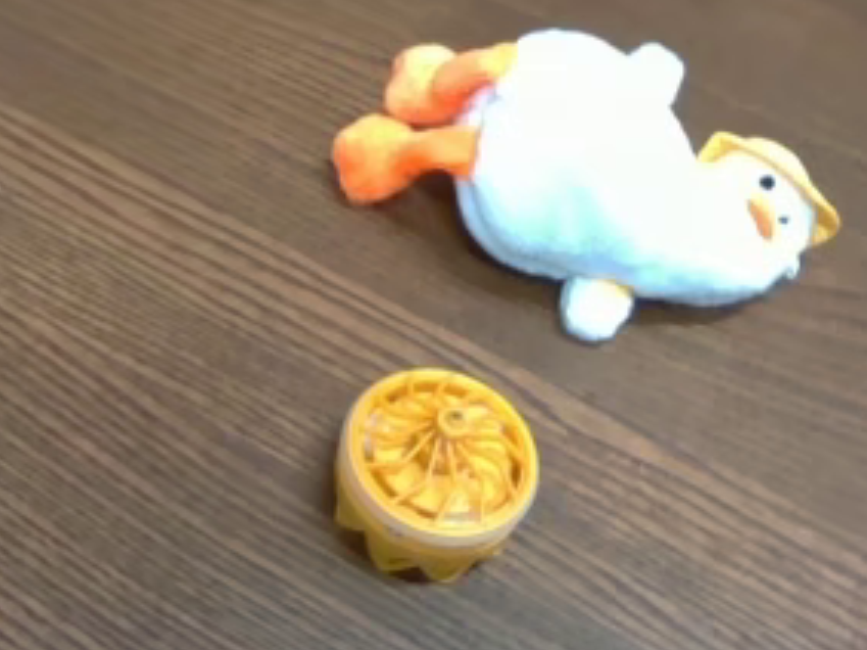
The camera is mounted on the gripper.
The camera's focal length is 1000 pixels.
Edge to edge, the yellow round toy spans 51 mm.
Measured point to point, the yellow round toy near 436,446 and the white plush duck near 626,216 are 102 mm apart.
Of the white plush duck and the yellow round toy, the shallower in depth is the yellow round toy.
